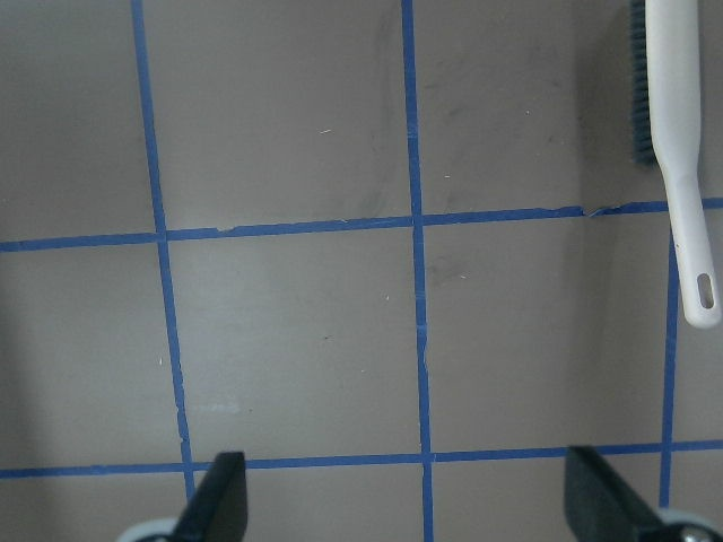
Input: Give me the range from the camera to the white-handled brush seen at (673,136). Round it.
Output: Roughly 17 inches from the viewpoint.
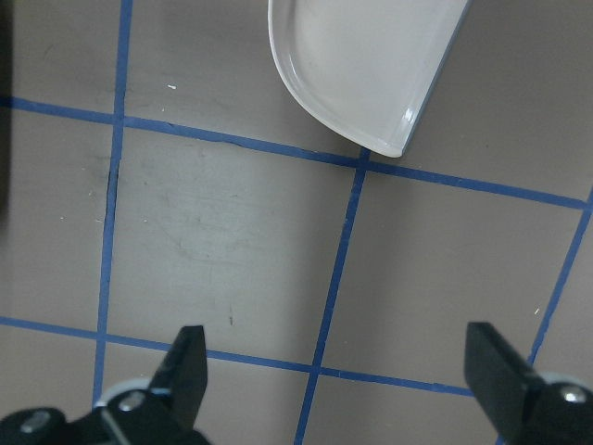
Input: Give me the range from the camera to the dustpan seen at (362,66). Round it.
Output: Roughly 16 inches from the viewpoint.
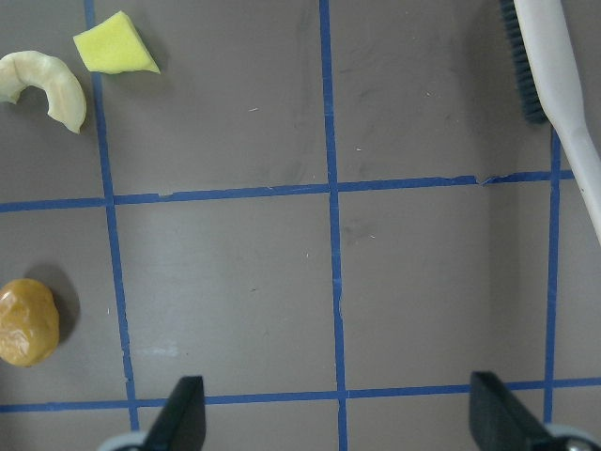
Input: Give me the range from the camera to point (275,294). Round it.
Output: Roughly 19 inches from the viewpoint.
